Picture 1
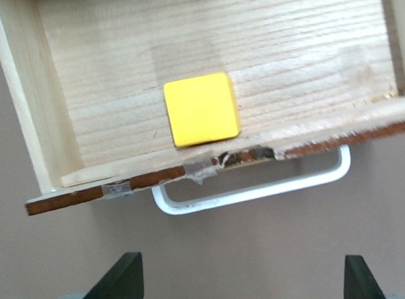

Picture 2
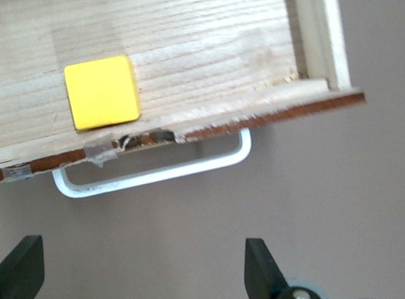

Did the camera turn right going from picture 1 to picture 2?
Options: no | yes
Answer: yes
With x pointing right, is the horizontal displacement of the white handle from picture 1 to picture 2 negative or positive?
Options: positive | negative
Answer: negative
